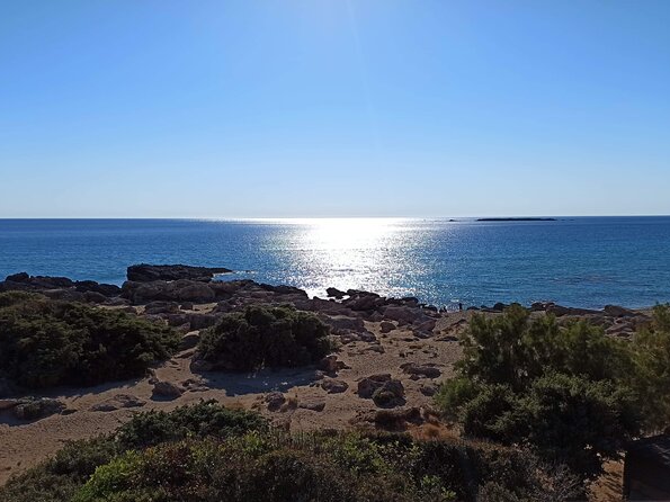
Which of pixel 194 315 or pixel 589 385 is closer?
pixel 589 385

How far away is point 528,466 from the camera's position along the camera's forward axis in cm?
687

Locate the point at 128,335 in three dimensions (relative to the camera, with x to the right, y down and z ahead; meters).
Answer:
(-6.21, 2.57, 17.46)

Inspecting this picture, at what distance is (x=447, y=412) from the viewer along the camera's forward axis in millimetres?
9596

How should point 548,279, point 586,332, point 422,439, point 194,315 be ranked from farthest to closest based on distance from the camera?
point 548,279 > point 194,315 > point 586,332 > point 422,439

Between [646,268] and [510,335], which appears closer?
[510,335]

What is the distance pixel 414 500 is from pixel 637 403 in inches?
182

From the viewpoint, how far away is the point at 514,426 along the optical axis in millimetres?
8194

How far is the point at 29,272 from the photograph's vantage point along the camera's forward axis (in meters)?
67.0

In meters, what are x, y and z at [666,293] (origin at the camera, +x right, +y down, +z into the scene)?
(25.34, 3.24, 44.62)

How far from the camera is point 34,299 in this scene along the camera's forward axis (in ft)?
70.1

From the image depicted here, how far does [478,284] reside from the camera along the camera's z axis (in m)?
53.3

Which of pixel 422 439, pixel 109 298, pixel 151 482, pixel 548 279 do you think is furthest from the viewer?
pixel 548 279

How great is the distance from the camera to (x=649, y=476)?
24.6 feet

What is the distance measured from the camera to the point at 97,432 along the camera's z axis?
470 inches

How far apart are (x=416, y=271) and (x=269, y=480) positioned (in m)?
63.0

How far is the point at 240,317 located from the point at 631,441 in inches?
499

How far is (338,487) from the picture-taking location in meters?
5.38

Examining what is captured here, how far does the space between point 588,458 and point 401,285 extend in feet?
162

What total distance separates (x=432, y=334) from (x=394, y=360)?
585 cm

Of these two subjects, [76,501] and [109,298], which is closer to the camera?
[76,501]

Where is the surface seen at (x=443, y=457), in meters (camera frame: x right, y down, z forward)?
(1.31, 2.50, 7.02)

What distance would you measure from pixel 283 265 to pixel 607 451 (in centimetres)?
7291
